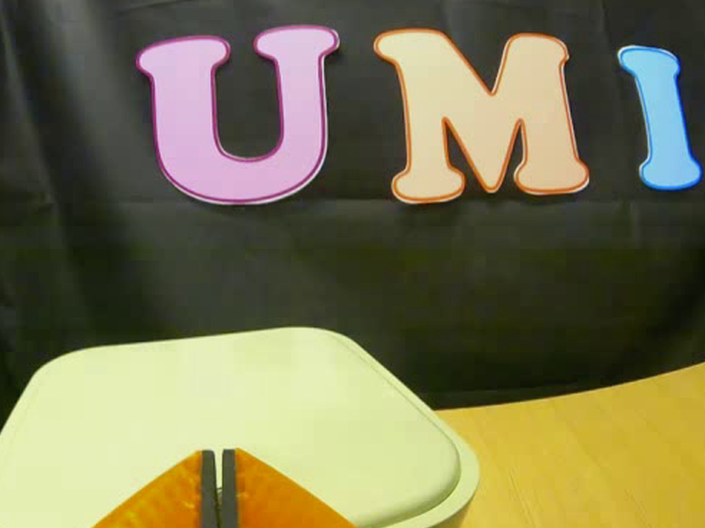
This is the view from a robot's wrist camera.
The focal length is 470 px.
Operator: Are the camera and the surface at x=247, y=113 separated by more than 200 millimeters? Write 1 for yes and 0 for no.
Robot: 1
Operator: What's the z-distance of the surface at x=399, y=301 from the camera (millimeters)? Use a full sentence.
Robot: The estimated depth of the surface at x=399, y=301 from the camera is 673 millimeters.
Operator: How far is it from the surface at x=485, y=115 over to the surface at x=399, y=301 (millimeters)? Use a full sentence.
Robot: The vector from the surface at x=485, y=115 to the surface at x=399, y=301 has a length of 333 millimeters.
Operator: How far back from the lens is the surface at x=515, y=33 (millimeters)? Use a full sentence.
Robot: The surface at x=515, y=33 lies at roughly 597 millimeters from the camera.
Operator: How far apart, point to point, are the surface at x=247, y=113 and the surface at x=515, y=33 (millimeters)? Use a full sentence.
Robot: A string stretched from the surface at x=247, y=113 to the surface at x=515, y=33 would measure 451 millimeters.
Operator: How far away from the viewer does the surface at x=361, y=33 sit (millimeters)? Use a full sentence.
Robot: The surface at x=361, y=33 sits 580 millimeters from the camera.
